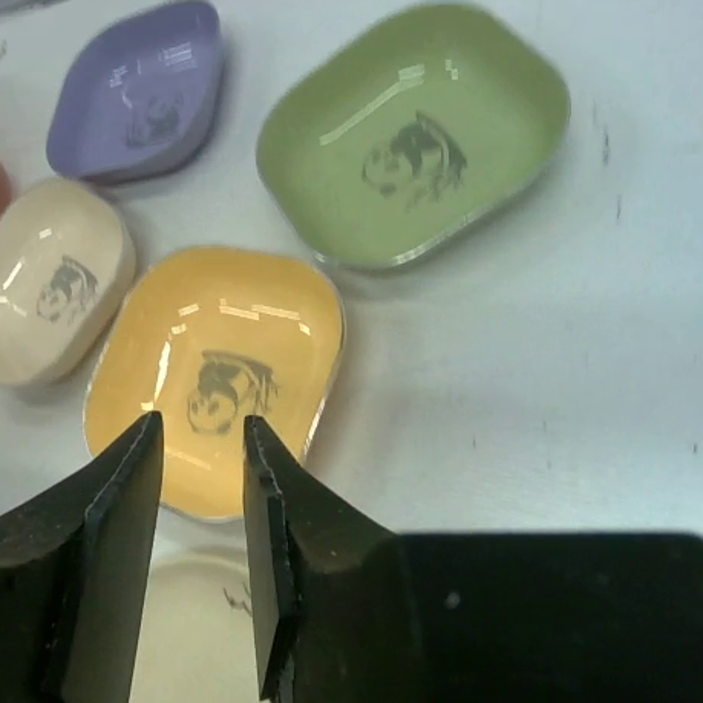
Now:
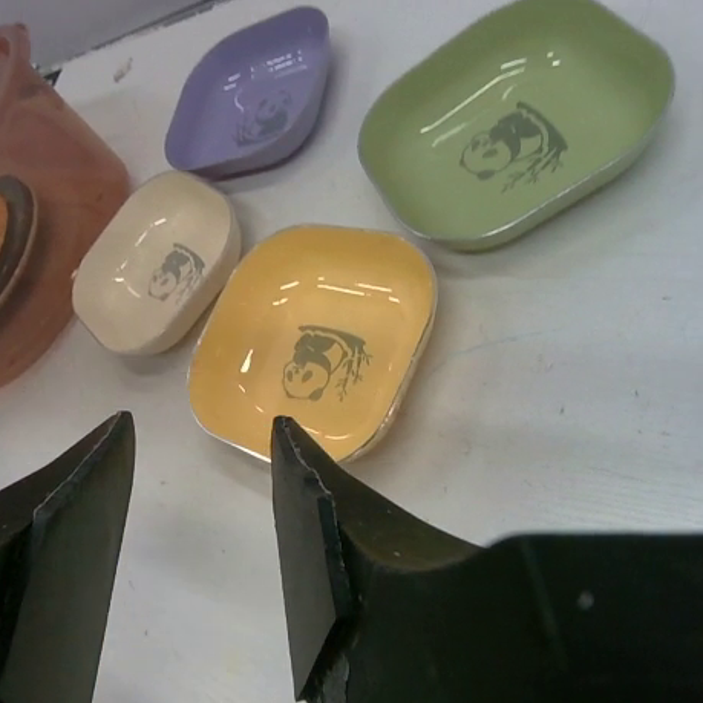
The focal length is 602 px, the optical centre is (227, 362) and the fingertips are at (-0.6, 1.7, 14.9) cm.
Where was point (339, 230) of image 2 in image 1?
[239, 252]
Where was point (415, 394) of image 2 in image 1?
[328, 427]
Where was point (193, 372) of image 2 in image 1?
[90, 404]
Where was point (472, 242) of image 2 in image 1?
[378, 267]
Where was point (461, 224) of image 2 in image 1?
[366, 245]
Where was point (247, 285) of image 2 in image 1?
[144, 309]
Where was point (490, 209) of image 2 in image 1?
[395, 229]
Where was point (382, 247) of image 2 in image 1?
[286, 271]
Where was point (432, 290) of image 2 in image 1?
[340, 317]
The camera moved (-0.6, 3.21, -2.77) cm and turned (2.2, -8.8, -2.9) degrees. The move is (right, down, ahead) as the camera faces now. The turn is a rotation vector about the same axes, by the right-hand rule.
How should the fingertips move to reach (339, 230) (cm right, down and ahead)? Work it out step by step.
In image 1: (239, 252)
Lens distortion: small
With the camera's turn undone = (239, 252) rotated by (-2.2, 8.8, 2.9) degrees = (337, 277)
Parallax in y = 277 - 230 = 47 px
Pixels from centre = 277 - 362 = -85 px
Depth = (focal length * move down - pixels from centre * move ahead) / parallax = (602 * 3.21 - (-85) * (-2.77)) / 47 = (1932.42 - 235.45) / 47 = 1696.97 / 47 = 36.1 cm
Right of the camera = (x - centre x) * depth / focal length = (339 - 227) * 36.1 / 602 = 6.7 cm
Down from the camera = (y - centre y) * depth / focal length = (230 - 362) * 36.1 / 602 = -7.9 cm
From the fingertips = (right, down, depth) - fingertips = (6.7, -7.9, 36.1) - (-0.6, 1.7, 14.9) = (7.3, -9.6, 21.2) cm
Between the fingers? no
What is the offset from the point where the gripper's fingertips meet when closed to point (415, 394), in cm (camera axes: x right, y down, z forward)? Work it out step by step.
In image 1: (328, 427)
Lens distortion: small
With the camera's turn undone = (328, 427) rotated by (-2.2, 8.8, 2.9) degrees = (423, 461)
Parallax in y = 461 - 394 = 67 px
Pixels from centre = 461 - 362 = 99 px
Depth = (focal length * move down - pixels from centre * move ahead) / parallax = (602 * 3.21 - 99 * (-2.77)) / 67 = (1932.42 - (-274.23)) / 67 = 2206.65 / 67 = 32.9 cm
Right of the camera = (x - centre x) * depth / focal length = (415 - 227) * 32.9 / 602 = 10.3 cm
Down from the camera = (y - centre y) * depth / focal length = (394 - 362) * 32.9 / 602 = 1.7 cm
From the fingertips = (right, down, depth) - fingertips = (10.3, 1.7, 32.9) - (-0.6, 1.7, 14.9) = (10.9, 0.0, 18.0) cm
Between the fingers? no
